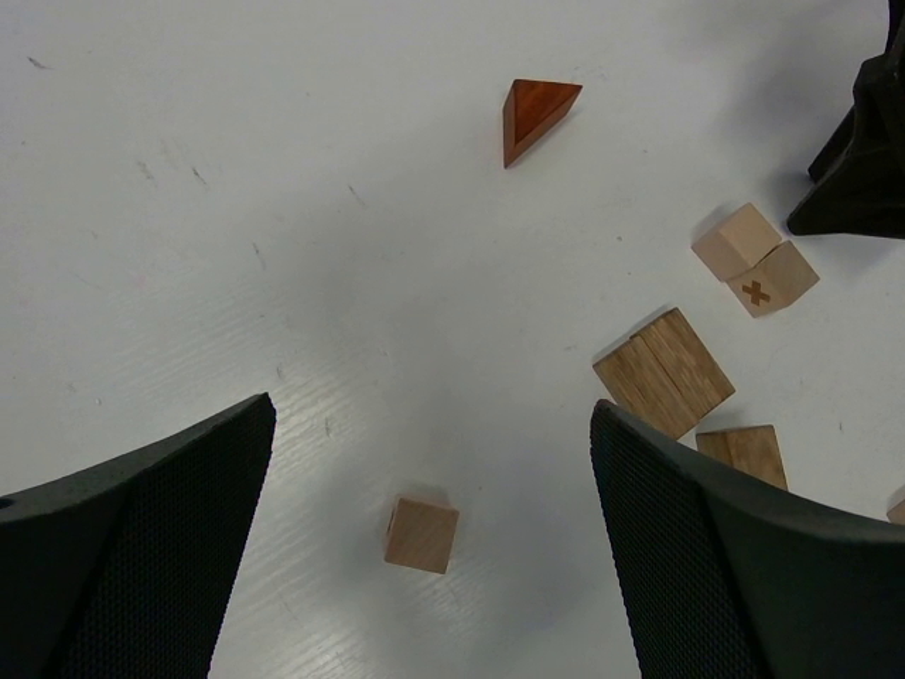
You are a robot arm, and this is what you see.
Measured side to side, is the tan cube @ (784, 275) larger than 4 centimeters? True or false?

False.

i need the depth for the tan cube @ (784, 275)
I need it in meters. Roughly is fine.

Depth: 0.32 meters.

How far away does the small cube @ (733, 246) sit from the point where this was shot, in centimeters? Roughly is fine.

Roughly 32 centimeters.

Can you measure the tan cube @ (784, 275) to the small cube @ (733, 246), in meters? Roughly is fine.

It's about 0.03 meters.

